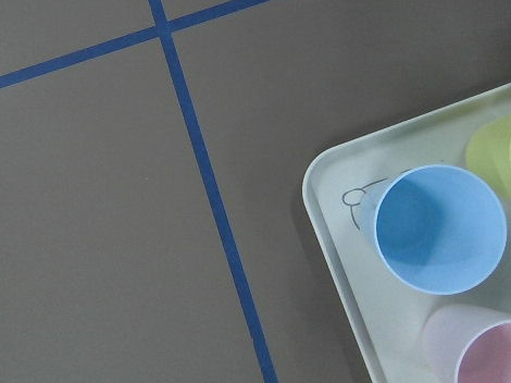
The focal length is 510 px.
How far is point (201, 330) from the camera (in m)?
0.392
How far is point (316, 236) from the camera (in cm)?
37.8
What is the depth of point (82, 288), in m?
0.403
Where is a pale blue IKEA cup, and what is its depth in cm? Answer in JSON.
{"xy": [433, 221], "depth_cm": 36.0}
